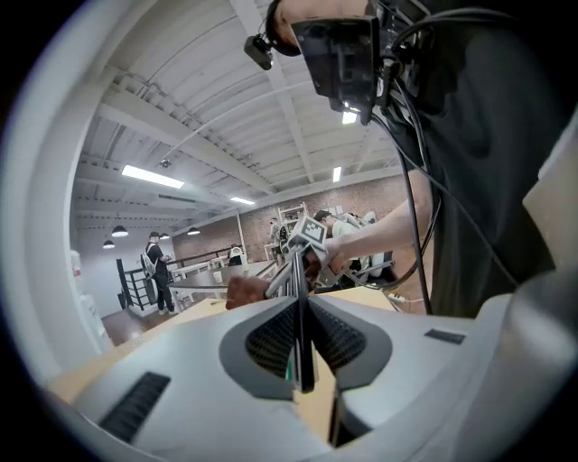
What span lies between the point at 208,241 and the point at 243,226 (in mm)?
1620

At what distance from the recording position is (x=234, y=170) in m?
2.84

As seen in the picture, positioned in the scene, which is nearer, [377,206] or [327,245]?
[327,245]

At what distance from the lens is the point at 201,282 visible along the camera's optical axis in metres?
1.14

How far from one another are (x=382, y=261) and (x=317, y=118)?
2.61 m

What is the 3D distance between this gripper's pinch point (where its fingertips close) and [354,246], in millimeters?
219

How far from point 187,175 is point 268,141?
7.425 ft

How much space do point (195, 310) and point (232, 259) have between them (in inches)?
111.85

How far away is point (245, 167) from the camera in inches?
130.31

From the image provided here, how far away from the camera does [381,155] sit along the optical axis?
360.5 cm

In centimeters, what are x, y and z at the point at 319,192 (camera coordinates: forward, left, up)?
(474.9, -68.3, 121.8)

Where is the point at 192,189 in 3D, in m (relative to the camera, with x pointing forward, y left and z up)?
(3.494, 3.322, 1.139)

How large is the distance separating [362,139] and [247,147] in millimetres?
2866

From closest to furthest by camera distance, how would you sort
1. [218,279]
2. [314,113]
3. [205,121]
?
[218,279]
[205,121]
[314,113]

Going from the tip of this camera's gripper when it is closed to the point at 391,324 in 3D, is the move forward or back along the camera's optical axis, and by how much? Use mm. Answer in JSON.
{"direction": "back", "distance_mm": 57}

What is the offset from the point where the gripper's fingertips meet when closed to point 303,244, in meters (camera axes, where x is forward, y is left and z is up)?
(0.171, 0.000, 0.015)

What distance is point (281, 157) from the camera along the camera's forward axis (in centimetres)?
335.3

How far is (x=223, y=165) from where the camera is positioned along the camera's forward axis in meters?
2.48

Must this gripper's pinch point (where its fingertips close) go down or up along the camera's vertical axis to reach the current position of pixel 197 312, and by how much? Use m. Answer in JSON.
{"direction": "down", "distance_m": 0.413}

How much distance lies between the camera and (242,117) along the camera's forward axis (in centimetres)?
177.3

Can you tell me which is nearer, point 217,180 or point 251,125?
point 251,125

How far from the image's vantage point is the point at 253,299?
0.20m

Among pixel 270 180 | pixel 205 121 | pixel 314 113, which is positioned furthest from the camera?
pixel 270 180

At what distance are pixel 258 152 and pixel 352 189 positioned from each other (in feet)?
10.91

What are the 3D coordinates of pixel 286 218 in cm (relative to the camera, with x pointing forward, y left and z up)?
(484.9, 47.9, 28.2)

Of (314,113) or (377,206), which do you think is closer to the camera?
(314,113)

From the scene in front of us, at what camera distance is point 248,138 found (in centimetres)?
232.2
